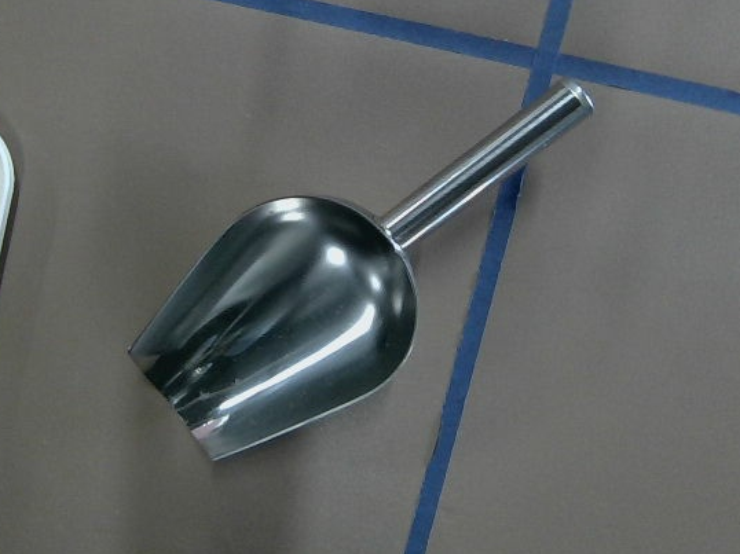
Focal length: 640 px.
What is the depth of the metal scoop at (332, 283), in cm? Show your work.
Physical size ≈ 22.8 cm
Endpoints: (176, 407), (580, 88)
Size in the image = √((580 − 176)² + (407 − 88)²) = 515 px
Depth = focal length × physical size / size in the image = 640 × 22.8 / 515 = 28.3 cm
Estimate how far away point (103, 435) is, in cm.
33.0
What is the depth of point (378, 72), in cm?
30.6
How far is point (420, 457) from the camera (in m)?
0.317
